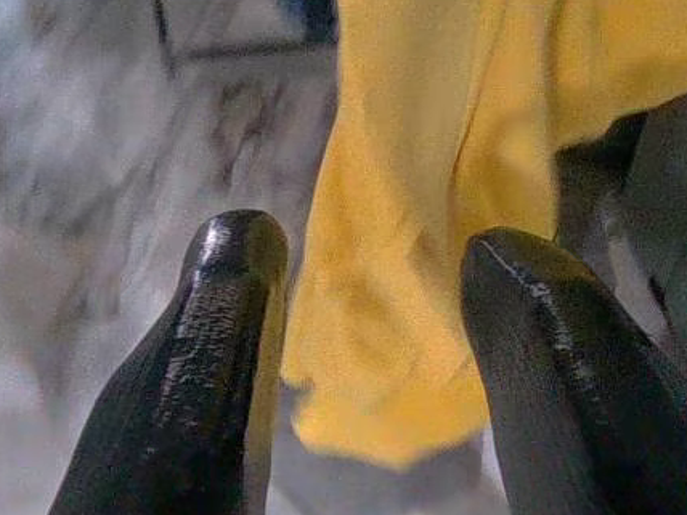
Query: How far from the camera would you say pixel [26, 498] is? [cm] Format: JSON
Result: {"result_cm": 76}
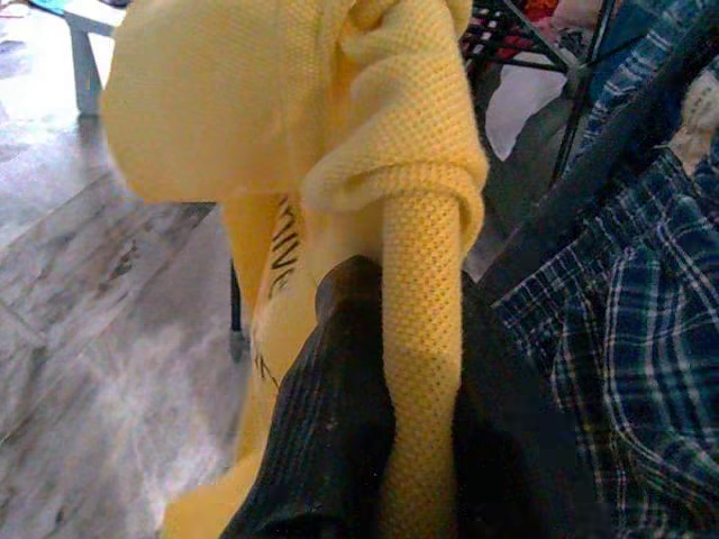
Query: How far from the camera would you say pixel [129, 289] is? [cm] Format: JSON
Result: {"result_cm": 88}
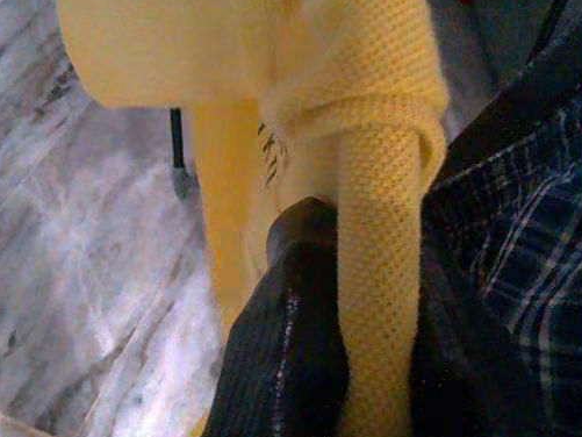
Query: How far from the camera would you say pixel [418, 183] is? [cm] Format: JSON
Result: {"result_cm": 6}
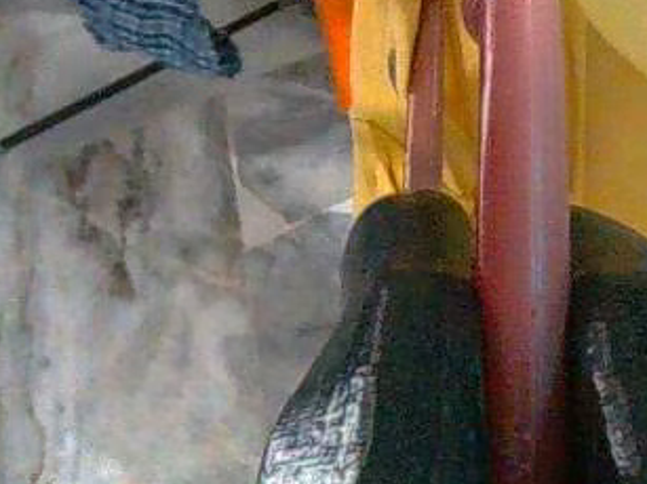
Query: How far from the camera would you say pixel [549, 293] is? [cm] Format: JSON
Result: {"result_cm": 7}
